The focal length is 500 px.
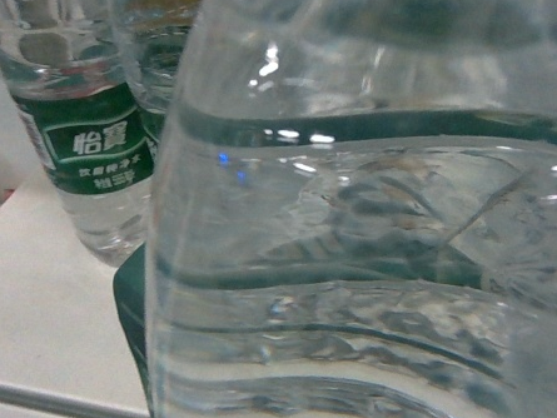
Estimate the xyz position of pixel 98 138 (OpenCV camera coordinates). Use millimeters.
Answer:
(-86, -34, 244)

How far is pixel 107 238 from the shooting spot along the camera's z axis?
0.960ft

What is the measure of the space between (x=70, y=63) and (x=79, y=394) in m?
0.152

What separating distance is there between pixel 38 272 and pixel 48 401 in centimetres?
8.6

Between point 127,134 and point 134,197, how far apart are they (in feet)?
0.128

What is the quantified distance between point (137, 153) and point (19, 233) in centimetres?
12.7

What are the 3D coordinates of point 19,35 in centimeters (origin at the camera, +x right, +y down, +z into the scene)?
(-10.9, -7.3, 21.6)

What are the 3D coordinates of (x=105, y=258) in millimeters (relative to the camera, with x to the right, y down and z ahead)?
(-101, 29, 301)

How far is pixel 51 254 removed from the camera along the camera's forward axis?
1.024ft

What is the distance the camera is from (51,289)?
0.955ft

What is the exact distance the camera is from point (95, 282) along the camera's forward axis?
0.292 metres

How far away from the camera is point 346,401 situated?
0.093m

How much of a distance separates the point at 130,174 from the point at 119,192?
0.040 feet

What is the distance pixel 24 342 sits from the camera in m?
0.266

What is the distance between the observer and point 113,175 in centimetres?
26.0

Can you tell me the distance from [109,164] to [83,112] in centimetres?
3.1

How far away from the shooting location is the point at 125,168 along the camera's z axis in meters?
0.260

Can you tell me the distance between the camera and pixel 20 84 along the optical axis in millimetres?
227
